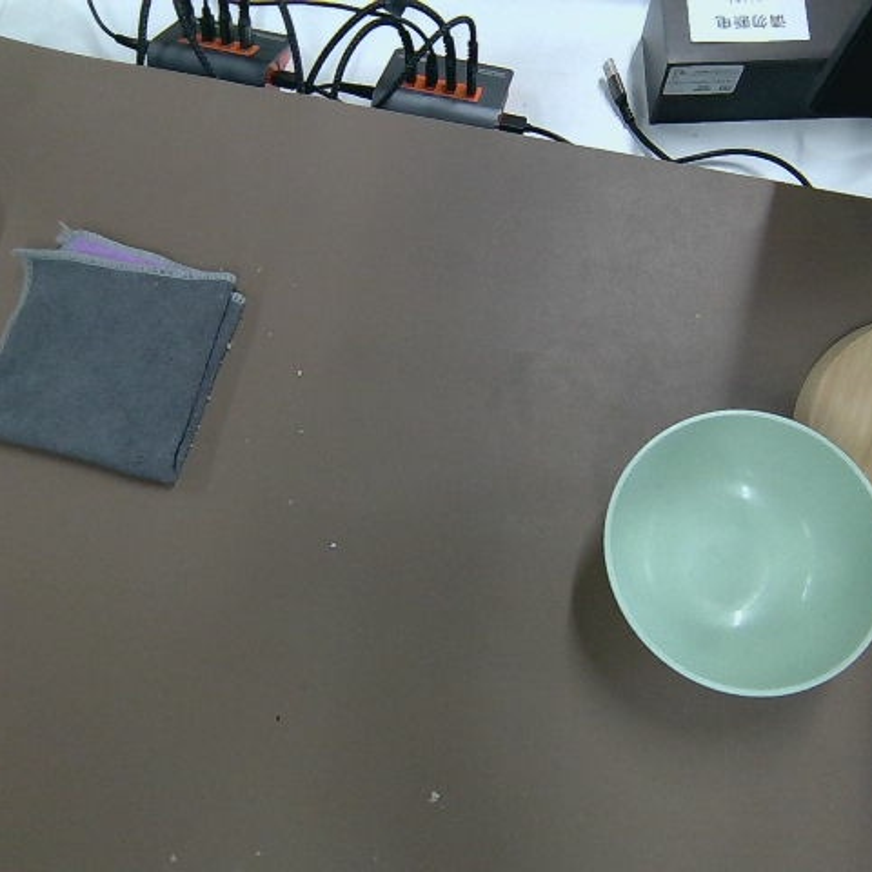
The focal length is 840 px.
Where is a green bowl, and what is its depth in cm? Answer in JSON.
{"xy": [751, 553], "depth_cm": 43.7}
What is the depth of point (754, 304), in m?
0.48
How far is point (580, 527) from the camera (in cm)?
45.4
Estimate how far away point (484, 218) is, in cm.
50.3
